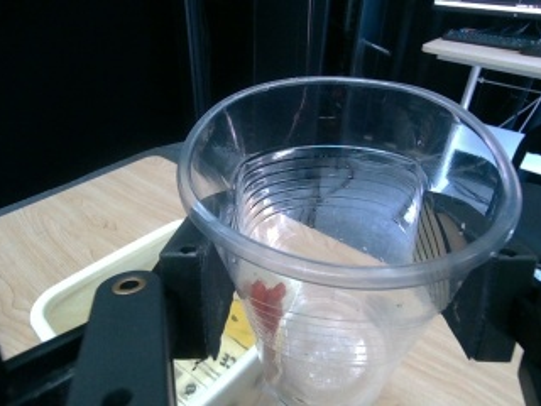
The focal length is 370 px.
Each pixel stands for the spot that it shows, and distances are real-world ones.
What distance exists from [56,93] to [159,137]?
1.546 ft

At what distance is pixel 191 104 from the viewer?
5.185ft

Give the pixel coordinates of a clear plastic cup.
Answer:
[349,246]

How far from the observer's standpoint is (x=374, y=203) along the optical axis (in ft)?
0.475

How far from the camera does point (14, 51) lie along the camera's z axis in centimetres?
126.8

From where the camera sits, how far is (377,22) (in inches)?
66.92

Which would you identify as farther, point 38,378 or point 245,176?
point 245,176

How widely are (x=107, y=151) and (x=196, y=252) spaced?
5.669 feet

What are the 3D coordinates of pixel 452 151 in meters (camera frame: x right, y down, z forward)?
(0.050, -0.014, 0.099)

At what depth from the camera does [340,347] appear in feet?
0.260

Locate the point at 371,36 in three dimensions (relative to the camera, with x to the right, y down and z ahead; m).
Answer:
(0.468, -0.774, 1.675)

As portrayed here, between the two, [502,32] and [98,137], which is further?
[98,137]

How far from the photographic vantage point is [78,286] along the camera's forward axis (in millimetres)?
297

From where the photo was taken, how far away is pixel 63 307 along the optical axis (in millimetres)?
291

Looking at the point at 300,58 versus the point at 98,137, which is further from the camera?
the point at 98,137

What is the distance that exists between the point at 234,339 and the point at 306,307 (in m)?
0.345

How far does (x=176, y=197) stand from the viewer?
65.6 centimetres

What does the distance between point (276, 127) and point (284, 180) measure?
2.4cm
